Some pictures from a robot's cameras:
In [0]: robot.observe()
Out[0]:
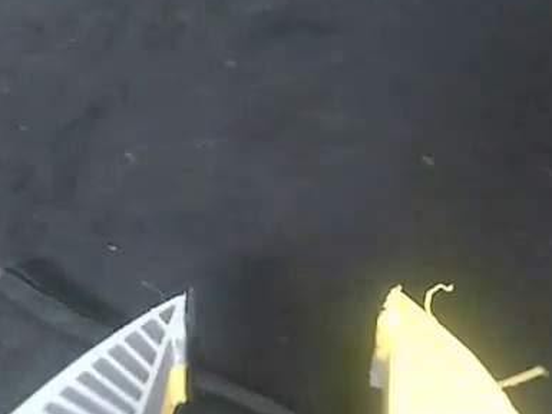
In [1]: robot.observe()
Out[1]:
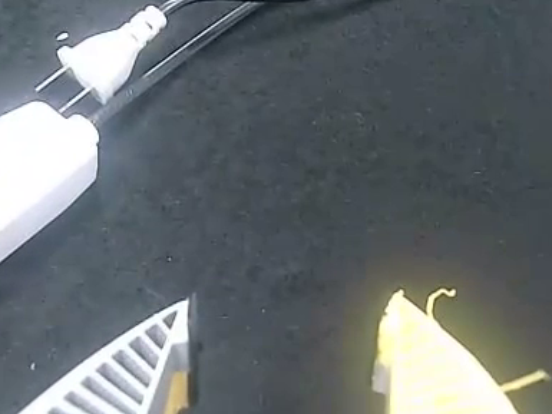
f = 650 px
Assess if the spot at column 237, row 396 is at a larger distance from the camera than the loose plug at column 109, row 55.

nope

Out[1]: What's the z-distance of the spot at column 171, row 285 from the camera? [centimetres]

20.5 cm

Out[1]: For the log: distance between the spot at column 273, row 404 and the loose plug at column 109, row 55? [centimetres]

13.2 cm

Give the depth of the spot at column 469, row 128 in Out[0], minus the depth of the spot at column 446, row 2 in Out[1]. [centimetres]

-16.8 cm

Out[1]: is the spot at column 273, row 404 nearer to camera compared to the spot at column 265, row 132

yep

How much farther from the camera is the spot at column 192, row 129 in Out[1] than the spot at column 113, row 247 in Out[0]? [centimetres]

9.6 cm

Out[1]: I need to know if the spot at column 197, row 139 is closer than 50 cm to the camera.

yep

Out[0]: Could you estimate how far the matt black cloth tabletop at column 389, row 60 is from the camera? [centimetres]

15.3 cm

